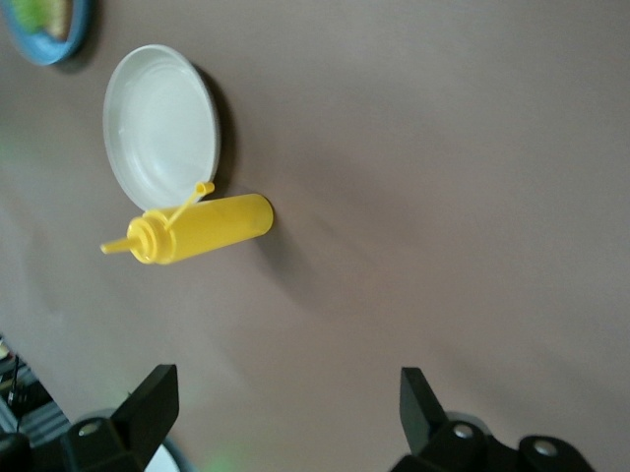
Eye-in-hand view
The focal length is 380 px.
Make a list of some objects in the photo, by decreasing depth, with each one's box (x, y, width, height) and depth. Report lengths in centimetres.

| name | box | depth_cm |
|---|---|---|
| blue plate | [0, 0, 93, 66] | 56.0 |
| white plate | [103, 45, 117, 165] | 48.1 |
| yellow squeeze bottle | [100, 183, 174, 82] | 29.9 |

